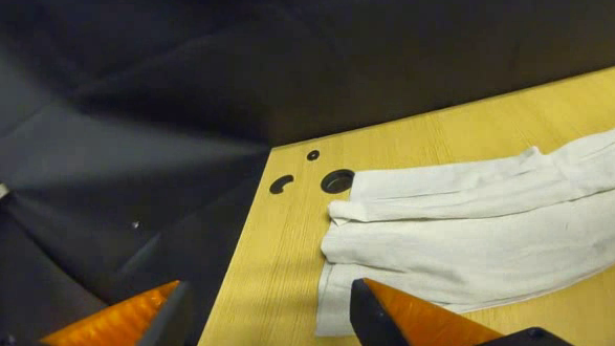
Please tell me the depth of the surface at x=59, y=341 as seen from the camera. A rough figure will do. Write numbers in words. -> seven centimetres
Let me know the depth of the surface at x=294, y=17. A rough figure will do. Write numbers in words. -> thirty-seven centimetres
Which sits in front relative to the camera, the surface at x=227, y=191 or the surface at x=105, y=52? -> the surface at x=105, y=52
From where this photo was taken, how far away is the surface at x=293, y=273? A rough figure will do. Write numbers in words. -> thirty-nine centimetres
